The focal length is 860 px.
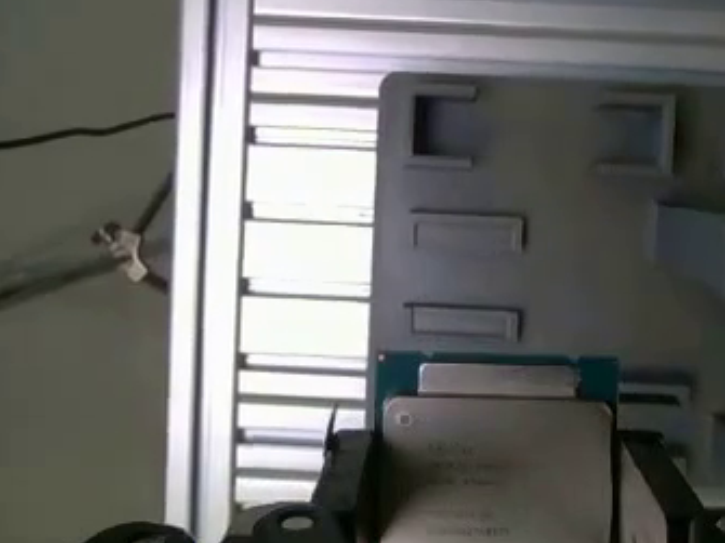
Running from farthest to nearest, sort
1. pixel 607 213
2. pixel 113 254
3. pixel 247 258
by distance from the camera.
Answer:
pixel 113 254 > pixel 247 258 > pixel 607 213

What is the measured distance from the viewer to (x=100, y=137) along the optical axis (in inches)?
50.93

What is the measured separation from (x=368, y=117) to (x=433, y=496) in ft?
0.996

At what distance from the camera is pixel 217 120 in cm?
45.1

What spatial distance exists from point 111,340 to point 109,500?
24.7cm

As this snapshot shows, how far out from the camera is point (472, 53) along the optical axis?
0.430 m

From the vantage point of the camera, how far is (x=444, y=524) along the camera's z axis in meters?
0.161

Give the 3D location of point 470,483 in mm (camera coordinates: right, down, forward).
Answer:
(20, 39, 160)

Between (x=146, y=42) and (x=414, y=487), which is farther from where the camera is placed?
(x=146, y=42)

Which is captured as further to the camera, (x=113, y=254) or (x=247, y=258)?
(x=113, y=254)

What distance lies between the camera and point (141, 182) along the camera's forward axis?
50.98 inches

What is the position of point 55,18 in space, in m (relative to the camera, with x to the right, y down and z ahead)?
(-0.456, -0.378, 1.278)

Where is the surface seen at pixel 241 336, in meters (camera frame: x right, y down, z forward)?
(-0.063, 0.033, 0.461)

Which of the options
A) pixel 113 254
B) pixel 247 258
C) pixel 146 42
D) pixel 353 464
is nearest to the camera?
pixel 353 464

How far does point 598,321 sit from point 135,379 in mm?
1018

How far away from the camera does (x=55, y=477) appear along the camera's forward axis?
1.366 m

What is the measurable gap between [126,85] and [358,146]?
930mm

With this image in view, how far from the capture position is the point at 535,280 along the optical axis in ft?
1.427

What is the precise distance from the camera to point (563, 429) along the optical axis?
6.20 inches

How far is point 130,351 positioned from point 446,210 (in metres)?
0.987

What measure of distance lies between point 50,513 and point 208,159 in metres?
1.091

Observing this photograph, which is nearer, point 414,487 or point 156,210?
point 414,487

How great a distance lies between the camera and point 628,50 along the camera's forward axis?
422 mm
